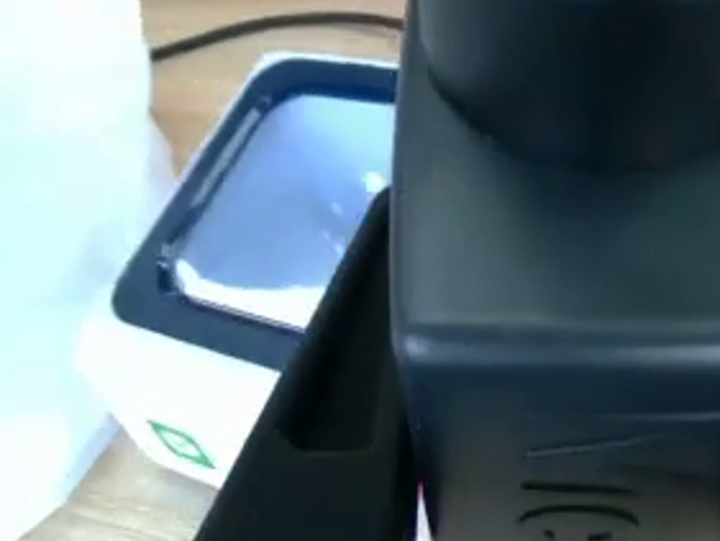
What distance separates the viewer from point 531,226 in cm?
6.7

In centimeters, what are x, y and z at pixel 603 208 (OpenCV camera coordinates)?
(2.0, -0.5, 6.7)

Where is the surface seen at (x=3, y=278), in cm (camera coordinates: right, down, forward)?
(-8.7, 0.1, 22.7)

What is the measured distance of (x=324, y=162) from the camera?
9.50 inches

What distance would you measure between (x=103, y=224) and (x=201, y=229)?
41 millimetres

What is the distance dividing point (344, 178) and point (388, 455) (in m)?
0.162

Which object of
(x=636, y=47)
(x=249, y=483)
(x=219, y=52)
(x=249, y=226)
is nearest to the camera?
(x=636, y=47)

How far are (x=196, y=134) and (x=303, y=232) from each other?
159 mm

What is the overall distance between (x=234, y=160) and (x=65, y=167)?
0.048 m

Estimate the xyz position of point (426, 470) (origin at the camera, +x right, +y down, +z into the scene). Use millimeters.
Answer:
(6, 19, 80)

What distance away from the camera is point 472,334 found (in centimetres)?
6.4

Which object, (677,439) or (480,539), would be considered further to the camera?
(480,539)

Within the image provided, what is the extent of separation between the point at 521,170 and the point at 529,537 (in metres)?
0.042

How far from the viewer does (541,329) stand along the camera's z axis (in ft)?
0.207

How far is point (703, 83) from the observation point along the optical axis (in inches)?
2.35

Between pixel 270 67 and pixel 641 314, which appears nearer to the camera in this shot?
pixel 641 314

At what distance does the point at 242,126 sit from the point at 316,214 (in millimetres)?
36

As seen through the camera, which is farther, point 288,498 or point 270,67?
point 270,67

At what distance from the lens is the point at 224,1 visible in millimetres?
445

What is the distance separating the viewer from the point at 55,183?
247 mm

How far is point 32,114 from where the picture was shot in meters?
0.250

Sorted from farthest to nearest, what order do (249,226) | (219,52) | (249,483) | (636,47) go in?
(219,52) → (249,226) → (249,483) → (636,47)

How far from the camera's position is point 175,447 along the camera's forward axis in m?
0.247
